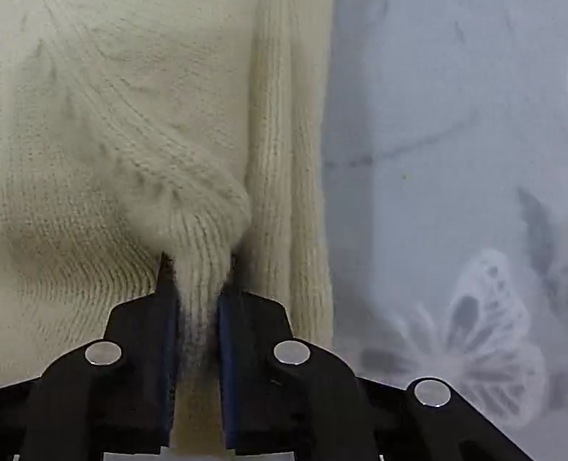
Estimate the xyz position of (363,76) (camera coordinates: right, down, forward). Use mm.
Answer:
(29, -52, 149)

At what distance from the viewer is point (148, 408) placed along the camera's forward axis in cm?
7.2

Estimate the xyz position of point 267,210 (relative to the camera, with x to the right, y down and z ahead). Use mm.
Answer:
(-4, -6, 125)

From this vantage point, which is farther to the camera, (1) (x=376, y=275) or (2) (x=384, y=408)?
(1) (x=376, y=275)

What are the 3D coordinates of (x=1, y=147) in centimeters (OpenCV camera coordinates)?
(-8.1, -2.2, 11.1)

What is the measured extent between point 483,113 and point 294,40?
0.07 meters

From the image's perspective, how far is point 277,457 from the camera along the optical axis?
12.7 centimetres

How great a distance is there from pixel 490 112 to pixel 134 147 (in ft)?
0.37

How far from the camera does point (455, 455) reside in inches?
2.54

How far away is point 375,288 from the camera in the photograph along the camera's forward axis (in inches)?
5.27

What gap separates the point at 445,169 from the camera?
0.14 m

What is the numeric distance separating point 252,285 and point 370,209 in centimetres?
4.4

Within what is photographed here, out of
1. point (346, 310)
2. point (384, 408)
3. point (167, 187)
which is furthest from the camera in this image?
point (346, 310)

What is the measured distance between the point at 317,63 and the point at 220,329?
94 mm

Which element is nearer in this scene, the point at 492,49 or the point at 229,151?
the point at 229,151

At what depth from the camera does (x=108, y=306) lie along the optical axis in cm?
11.8

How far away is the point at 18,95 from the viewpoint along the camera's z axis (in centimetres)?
11.1

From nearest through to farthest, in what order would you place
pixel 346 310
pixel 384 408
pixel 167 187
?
pixel 384 408
pixel 167 187
pixel 346 310

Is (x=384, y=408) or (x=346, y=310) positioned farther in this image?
(x=346, y=310)

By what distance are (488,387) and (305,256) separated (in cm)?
7.0

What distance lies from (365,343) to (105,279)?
7.7 centimetres

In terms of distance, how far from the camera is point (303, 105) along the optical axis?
0.460 feet

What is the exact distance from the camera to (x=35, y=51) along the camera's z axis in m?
0.11
